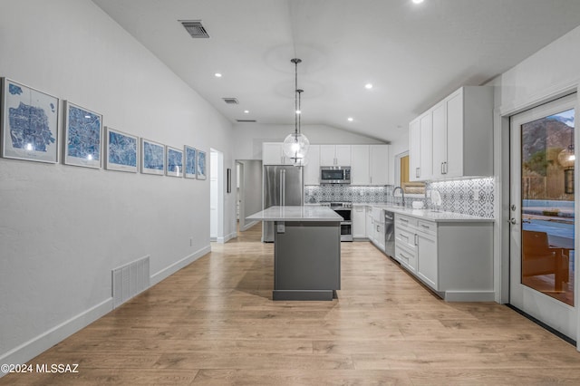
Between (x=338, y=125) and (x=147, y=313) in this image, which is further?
(x=338, y=125)

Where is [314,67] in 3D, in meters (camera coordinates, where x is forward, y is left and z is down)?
(3.93, -0.32, -1.61)

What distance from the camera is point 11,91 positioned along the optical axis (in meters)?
1.98

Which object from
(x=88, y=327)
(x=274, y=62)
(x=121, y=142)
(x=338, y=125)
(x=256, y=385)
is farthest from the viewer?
(x=338, y=125)

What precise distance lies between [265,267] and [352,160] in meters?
3.60

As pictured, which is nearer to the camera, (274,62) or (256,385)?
(256,385)

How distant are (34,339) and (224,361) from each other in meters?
1.35

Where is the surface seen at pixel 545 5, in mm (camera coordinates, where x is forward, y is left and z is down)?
(2145, -1788, -1312)

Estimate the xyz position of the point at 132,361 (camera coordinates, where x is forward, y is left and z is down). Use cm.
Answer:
(213, 109, 117)

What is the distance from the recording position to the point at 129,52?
327 centimetres

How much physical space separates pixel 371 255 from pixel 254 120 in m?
3.98

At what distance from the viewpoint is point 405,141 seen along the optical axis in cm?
614

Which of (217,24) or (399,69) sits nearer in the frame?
(217,24)

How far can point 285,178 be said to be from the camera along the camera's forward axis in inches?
274

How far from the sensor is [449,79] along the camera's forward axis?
141 inches

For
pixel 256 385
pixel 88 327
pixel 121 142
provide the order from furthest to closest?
pixel 121 142, pixel 88 327, pixel 256 385

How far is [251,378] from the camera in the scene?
1936 mm

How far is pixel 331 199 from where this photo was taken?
741 centimetres

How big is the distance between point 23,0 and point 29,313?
7.03ft

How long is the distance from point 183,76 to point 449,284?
14.3 ft

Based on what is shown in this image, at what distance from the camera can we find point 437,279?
11.0 ft

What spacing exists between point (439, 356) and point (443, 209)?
2.88 m

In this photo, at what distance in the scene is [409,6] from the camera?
2.47 meters
